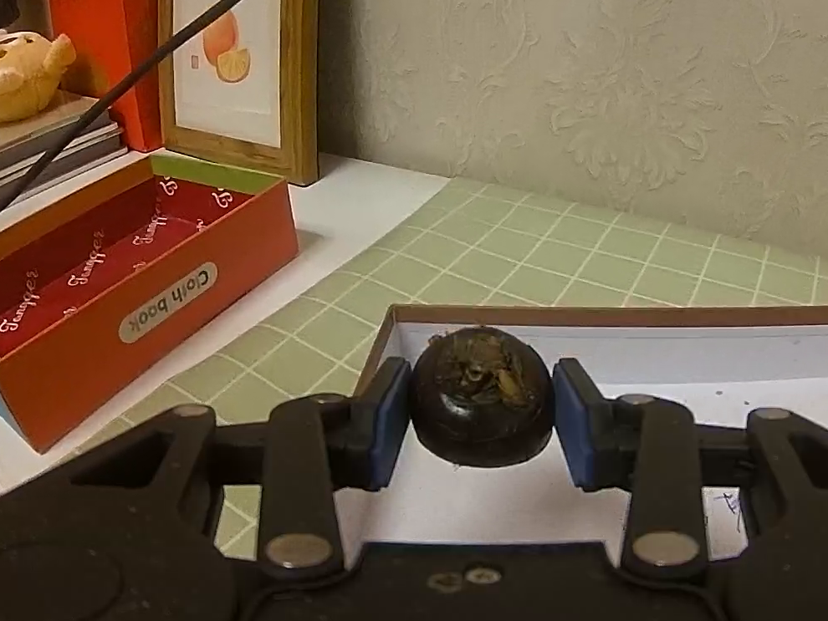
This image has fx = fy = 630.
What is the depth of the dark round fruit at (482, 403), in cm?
15.2
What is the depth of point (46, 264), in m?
0.395
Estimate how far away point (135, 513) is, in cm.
6.0
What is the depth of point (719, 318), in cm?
28.8
